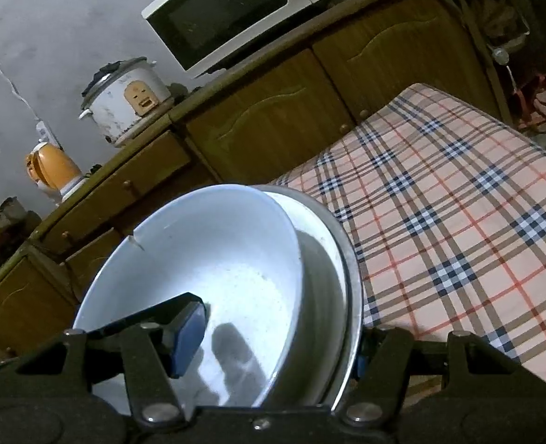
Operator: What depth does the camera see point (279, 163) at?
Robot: 0.856 m
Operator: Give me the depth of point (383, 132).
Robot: 0.611 m
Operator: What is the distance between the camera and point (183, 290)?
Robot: 0.171 m
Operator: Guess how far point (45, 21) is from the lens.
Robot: 1.076 m
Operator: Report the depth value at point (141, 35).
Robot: 1.128 m
